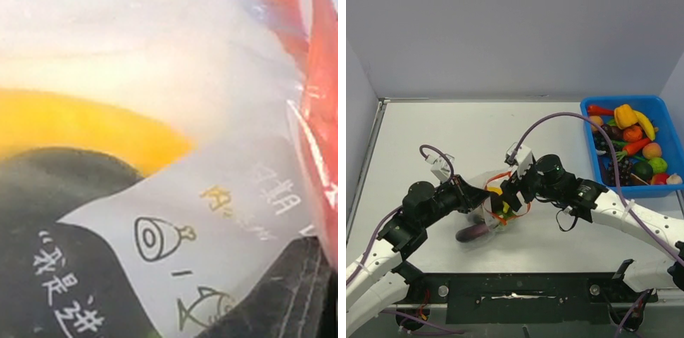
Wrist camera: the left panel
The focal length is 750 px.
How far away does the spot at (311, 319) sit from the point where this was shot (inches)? 4.1 in
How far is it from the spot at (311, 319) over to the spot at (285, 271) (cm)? 2.2 cm
